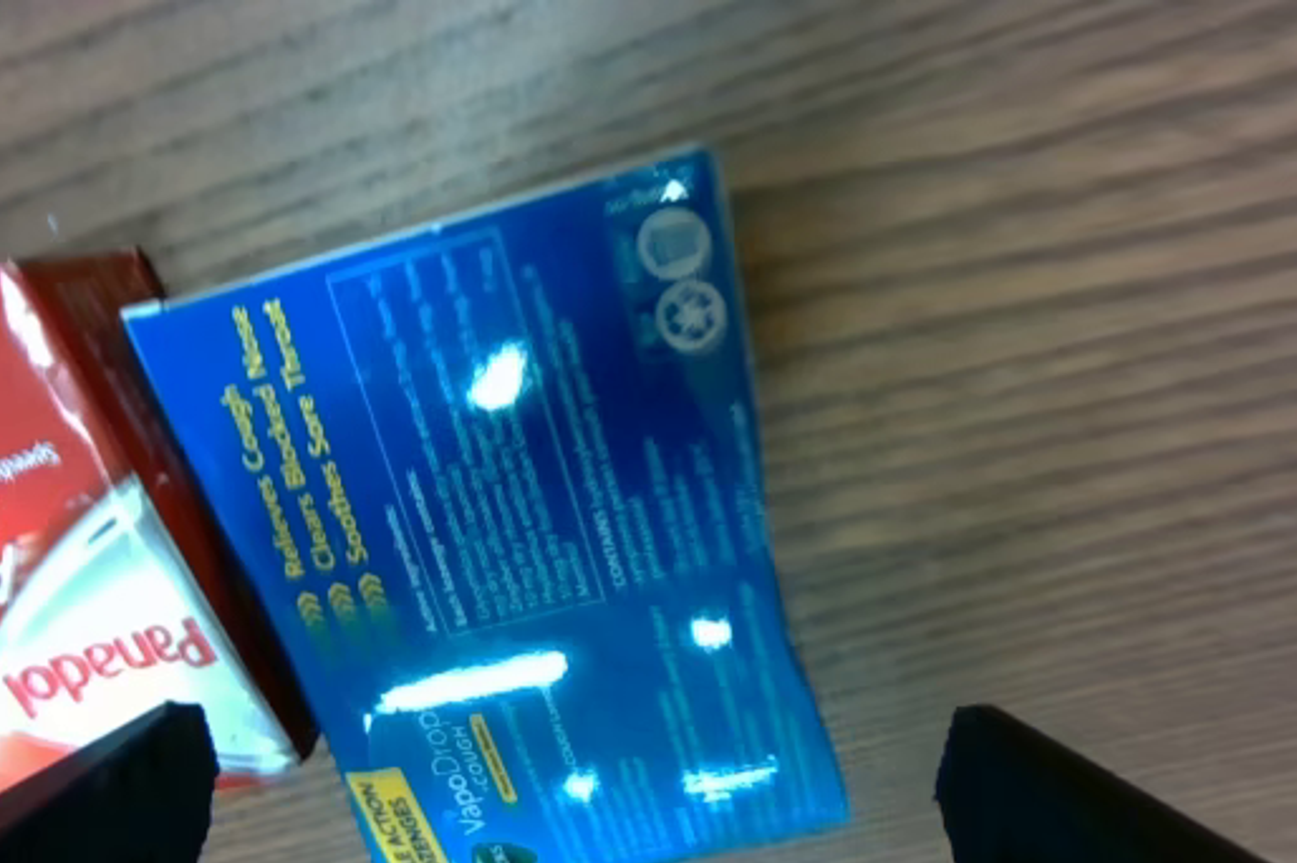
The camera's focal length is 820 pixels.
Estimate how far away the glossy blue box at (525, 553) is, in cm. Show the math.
Real size ≈ 7.3 cm
Endpoints: (274, 624), (760, 488)
Size in pixels = √((760 - 274)² + (624 - 488)²) = 505 px
Distance = focal length · real size / size in pixels = 820 · 7.3 / 505 = 11.9 cm
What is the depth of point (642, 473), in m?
0.111
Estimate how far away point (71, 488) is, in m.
0.117
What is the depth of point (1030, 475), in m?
0.143
